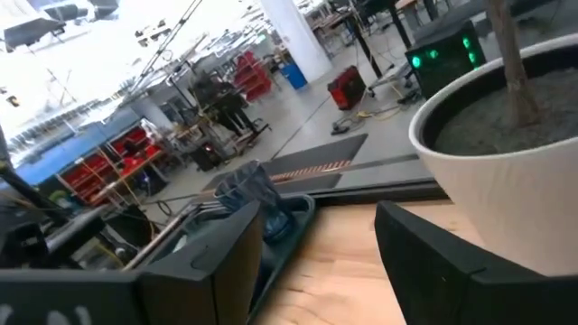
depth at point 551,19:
298 centimeters
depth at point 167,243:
72 centimeters
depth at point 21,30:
383 centimeters
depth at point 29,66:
437 centimeters
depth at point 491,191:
16 centimeters
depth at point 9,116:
431 centimeters
